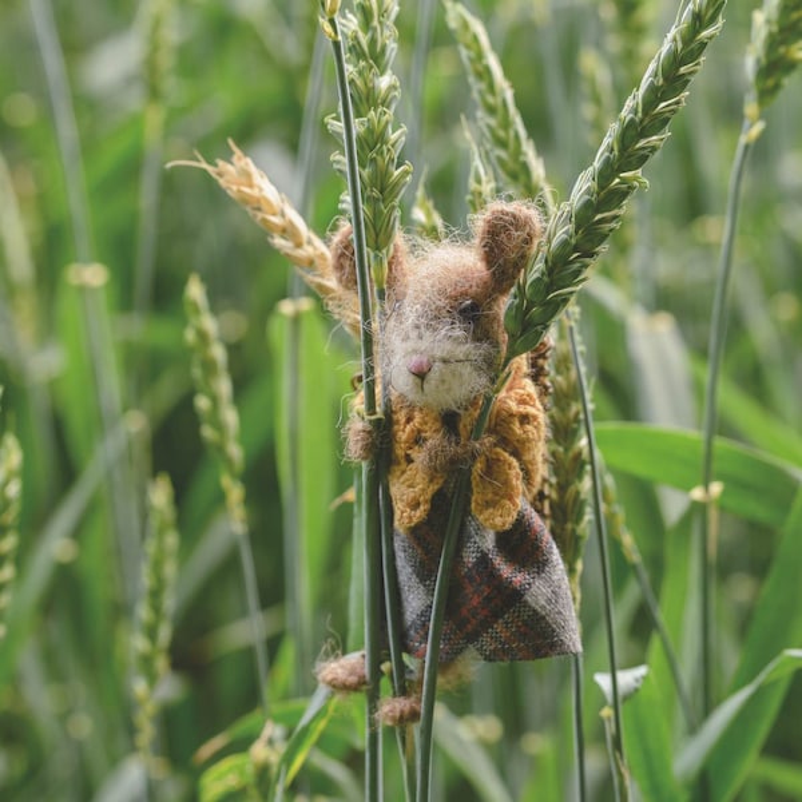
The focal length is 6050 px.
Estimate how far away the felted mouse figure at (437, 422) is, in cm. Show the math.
Edge pixels: (491, 204), (532, 660)
Real size ≈ 12.6 cm
Size in the image = √((532 − 491)² + (660 − 204)²) = 458 px
Distance from the camera = focal length × real size / size in the image = 6050 × 12.6 / 458 = 166.4 cm
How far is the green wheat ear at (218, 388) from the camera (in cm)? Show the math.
Edge pixels: (191, 273), (239, 535)
Real size ≈ 7.8 cm
Size in the image = √((239 − 191)² + (535 − 273)²) = 266 px
Distance from the camera = focal length × real size / size in the image = 6050 × 7.8 / 266 = 177.4 cm
